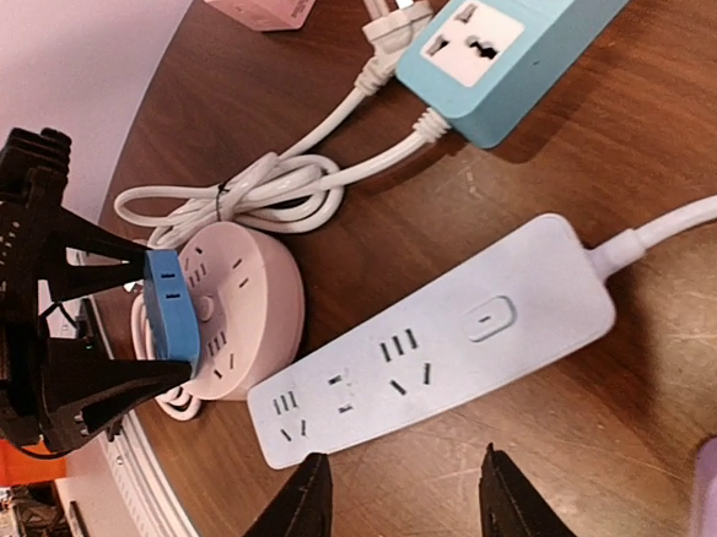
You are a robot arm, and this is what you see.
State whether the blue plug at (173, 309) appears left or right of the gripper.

left

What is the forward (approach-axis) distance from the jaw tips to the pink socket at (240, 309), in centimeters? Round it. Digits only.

11

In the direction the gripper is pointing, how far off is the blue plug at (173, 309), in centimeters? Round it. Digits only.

9

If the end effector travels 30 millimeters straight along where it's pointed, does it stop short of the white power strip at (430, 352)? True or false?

True.

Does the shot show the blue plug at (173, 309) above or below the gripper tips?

Above.

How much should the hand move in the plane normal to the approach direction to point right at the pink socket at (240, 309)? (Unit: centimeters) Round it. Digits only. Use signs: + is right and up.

(-8, -2)

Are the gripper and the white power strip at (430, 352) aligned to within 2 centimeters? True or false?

True.

